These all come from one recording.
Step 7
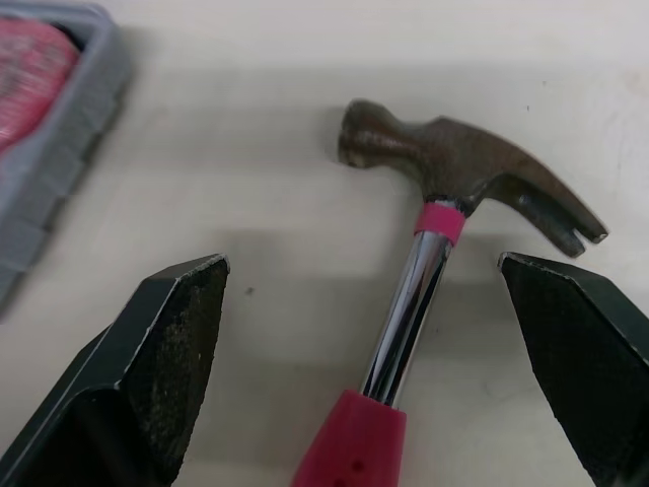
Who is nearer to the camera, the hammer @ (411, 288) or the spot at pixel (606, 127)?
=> the hammer @ (411, 288)
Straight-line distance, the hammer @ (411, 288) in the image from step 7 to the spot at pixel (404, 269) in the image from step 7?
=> approx. 0.3 in
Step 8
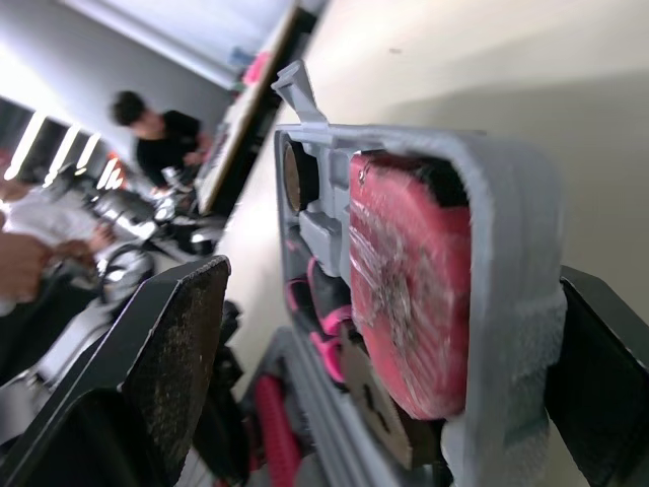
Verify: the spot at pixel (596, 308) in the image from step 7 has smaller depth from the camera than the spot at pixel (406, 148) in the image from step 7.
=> yes
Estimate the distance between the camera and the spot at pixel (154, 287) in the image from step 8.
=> approx. 2.8 in
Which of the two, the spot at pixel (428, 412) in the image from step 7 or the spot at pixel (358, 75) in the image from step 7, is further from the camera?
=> the spot at pixel (358, 75) in the image from step 7
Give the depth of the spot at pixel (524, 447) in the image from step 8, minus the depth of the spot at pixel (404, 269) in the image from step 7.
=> -1.5 in
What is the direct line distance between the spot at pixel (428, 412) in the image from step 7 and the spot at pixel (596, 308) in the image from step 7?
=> approx. 1.9 in
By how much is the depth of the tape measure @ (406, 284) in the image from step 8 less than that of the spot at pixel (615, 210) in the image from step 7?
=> 1.5 in
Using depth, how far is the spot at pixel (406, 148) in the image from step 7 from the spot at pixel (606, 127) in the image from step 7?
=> approx. 2.7 in
